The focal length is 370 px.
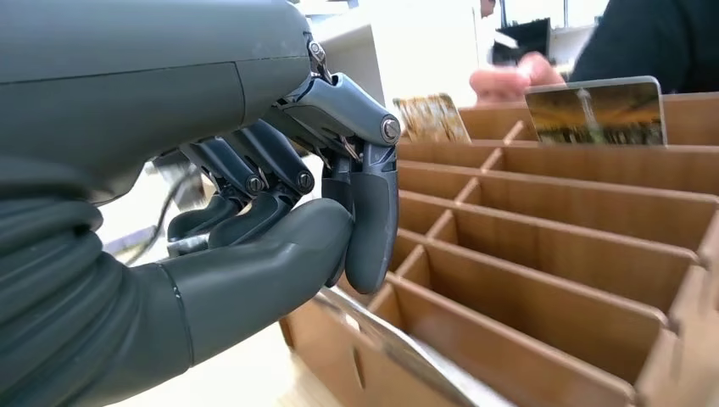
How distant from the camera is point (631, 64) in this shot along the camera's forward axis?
1.701 feet

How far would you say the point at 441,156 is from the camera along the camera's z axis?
0.254m

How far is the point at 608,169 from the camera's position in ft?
0.570

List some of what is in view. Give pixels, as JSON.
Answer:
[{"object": "thin pale card", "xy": [408, 343]}, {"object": "card box", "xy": [552, 255]}, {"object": "picture card", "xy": [595, 111]}]
